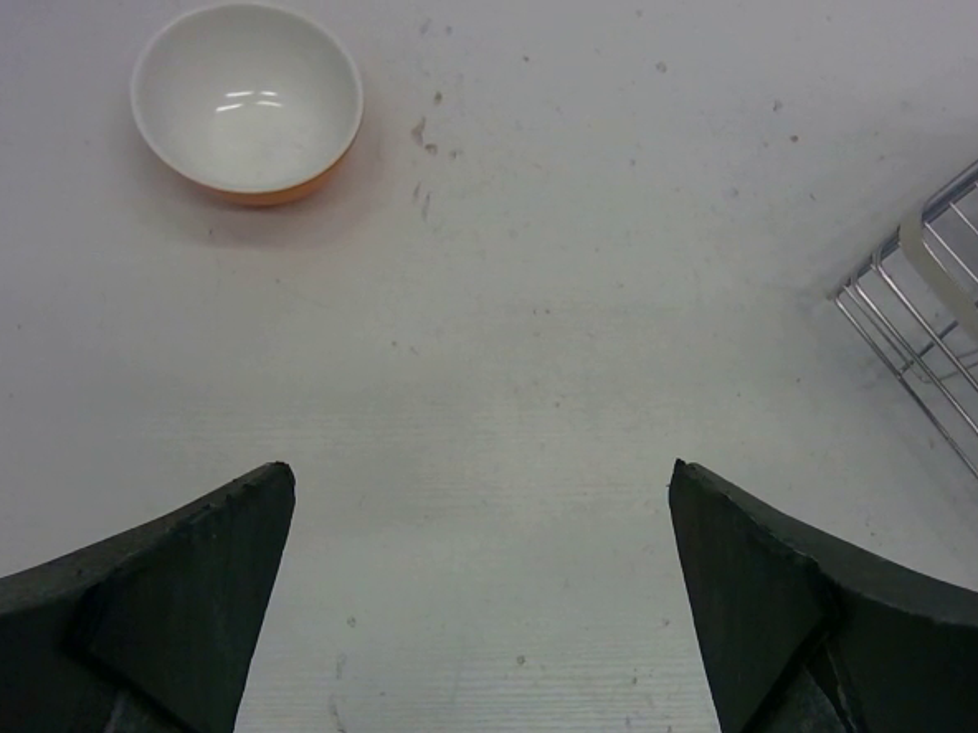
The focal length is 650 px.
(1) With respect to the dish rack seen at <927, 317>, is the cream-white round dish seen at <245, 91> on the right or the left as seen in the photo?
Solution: left
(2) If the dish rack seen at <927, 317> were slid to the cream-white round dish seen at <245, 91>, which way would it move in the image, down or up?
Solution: up
